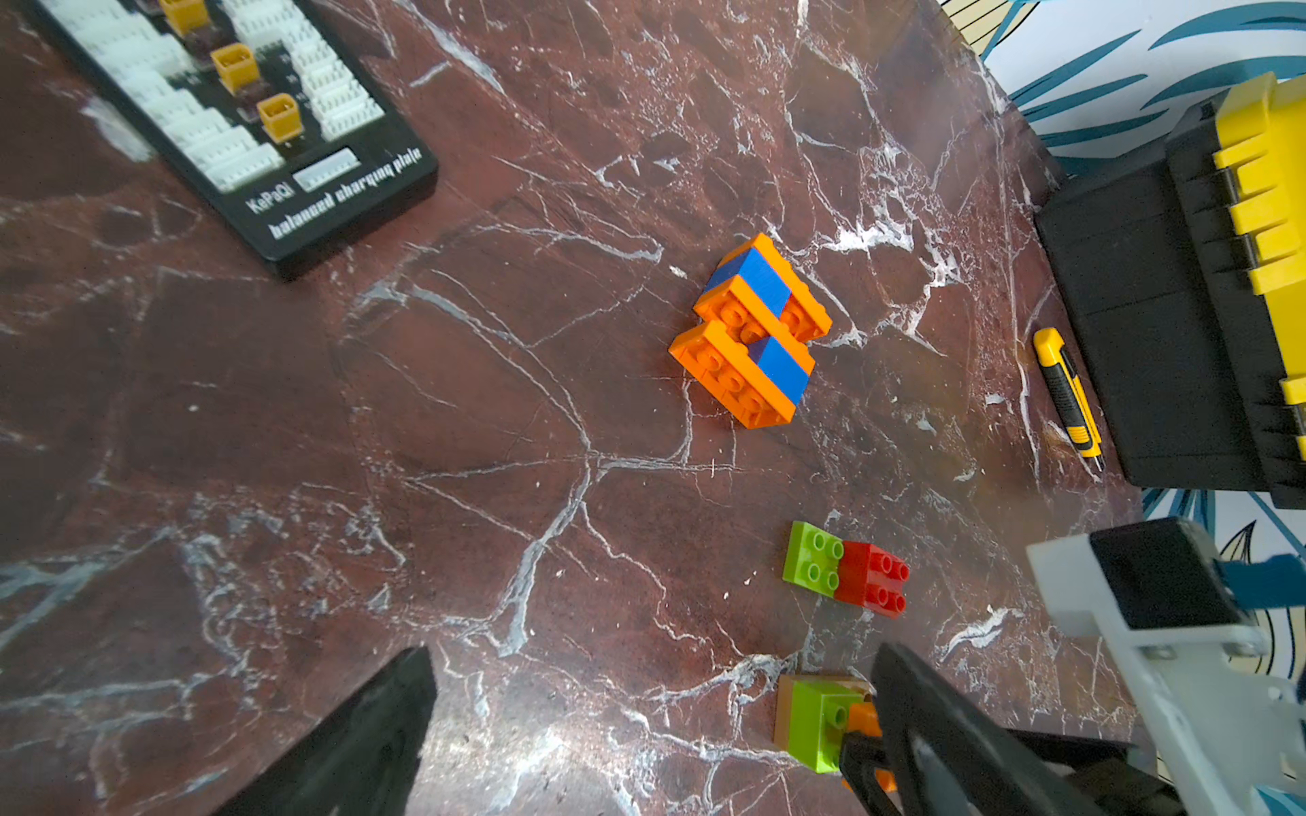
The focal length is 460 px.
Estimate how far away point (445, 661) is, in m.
0.168
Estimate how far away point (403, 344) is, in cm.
17.4
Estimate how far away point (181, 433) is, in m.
0.140
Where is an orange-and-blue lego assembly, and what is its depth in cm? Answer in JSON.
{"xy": [745, 355], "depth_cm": 22.1}
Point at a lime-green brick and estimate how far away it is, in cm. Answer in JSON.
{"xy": [813, 556], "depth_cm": 25.6}
